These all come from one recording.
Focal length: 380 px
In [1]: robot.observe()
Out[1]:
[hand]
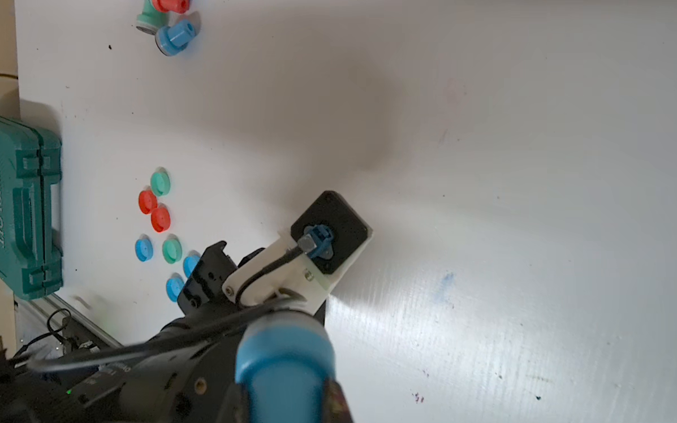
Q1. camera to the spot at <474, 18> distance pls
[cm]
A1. Roughly 24.0 centimeters.

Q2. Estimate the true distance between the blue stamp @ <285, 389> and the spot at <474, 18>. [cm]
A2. Roughly 23.2 centimeters.

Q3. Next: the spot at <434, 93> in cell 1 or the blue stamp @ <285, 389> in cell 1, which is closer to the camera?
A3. The blue stamp @ <285, 389> in cell 1.

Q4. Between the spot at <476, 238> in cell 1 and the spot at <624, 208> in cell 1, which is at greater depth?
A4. The spot at <476, 238> in cell 1.

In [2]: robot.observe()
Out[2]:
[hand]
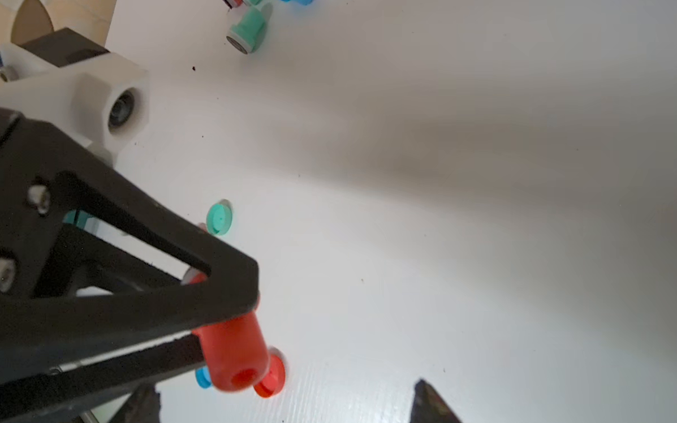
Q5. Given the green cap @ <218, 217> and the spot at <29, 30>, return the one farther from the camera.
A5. The spot at <29, 30>.

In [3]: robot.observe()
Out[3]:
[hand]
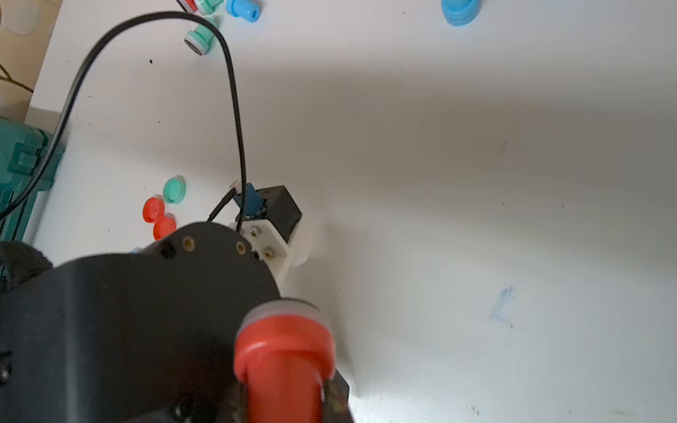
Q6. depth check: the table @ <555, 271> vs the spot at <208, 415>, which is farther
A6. The table @ <555, 271>.

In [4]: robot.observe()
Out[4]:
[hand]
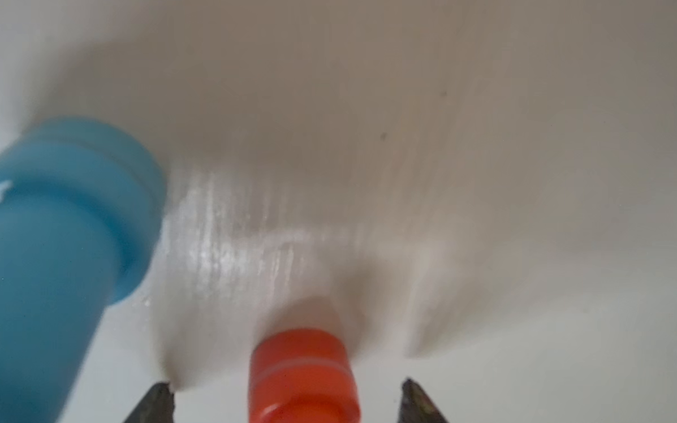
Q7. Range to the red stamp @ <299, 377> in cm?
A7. Roughly 8.3 centimeters.

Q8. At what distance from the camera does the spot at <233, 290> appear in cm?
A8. Roughly 8.2 centimeters.

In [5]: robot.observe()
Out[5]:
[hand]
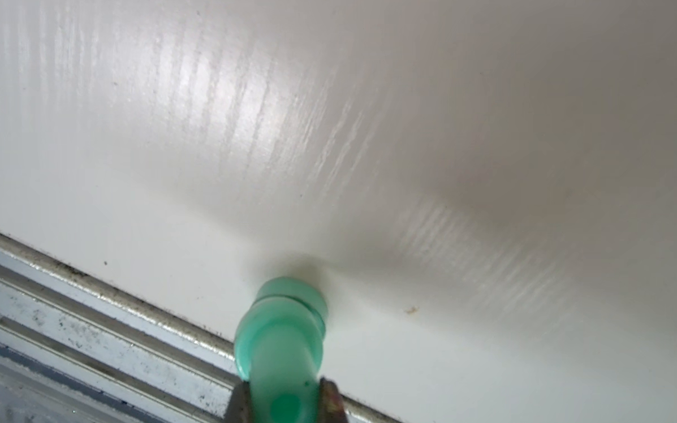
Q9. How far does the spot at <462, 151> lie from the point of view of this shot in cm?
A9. Roughly 10.5 centimeters.

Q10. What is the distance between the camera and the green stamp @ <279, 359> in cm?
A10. Roughly 10.5 centimeters.

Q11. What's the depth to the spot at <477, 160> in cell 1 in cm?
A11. Roughly 25.4 centimeters.

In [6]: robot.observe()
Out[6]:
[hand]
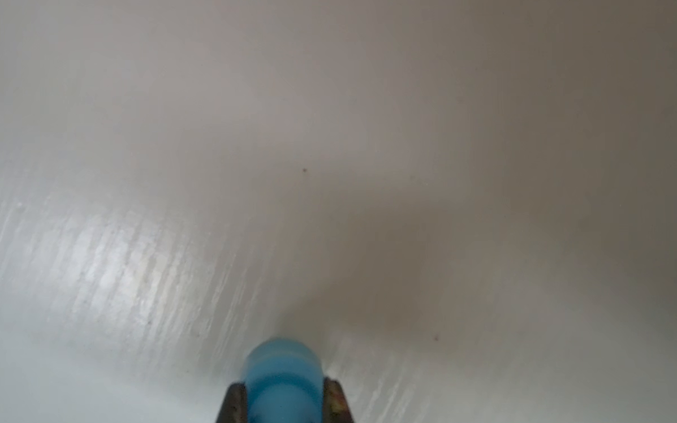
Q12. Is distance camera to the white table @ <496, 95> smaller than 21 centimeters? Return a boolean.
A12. True

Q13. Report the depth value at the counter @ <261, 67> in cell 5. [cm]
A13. Roughly 9.7 centimeters.

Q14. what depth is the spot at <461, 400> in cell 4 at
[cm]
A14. Roughly 12.9 centimeters.

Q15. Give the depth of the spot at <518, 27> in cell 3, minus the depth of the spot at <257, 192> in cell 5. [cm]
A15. 17.1 centimeters.

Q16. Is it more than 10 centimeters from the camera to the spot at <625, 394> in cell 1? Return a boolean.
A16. True

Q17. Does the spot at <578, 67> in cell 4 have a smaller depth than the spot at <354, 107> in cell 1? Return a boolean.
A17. True

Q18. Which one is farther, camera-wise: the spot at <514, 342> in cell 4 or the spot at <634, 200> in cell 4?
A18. The spot at <514, 342> in cell 4.

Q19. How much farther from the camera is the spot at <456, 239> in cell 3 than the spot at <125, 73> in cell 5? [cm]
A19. 18.0 centimeters.

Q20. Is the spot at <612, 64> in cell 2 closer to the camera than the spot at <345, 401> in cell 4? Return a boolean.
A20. False

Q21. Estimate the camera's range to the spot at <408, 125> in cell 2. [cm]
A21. Roughly 24.1 centimeters.

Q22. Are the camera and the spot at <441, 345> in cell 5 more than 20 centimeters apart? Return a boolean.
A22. False

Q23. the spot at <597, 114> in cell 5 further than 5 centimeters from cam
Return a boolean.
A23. True

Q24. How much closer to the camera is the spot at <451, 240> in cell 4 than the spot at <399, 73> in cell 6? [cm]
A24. 2.2 centimeters.

